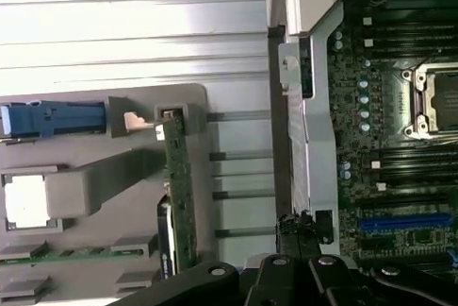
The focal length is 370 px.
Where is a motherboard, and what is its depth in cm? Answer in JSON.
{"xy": [449, 174], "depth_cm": 36.6}
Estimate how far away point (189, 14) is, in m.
0.372
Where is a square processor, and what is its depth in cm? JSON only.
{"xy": [25, 202], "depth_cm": 35.1}
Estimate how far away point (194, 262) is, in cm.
34.6
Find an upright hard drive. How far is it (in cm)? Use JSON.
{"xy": [176, 201], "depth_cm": 30.5}
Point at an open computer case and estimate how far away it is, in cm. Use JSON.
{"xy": [303, 78], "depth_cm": 22.6}
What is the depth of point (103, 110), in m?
0.331
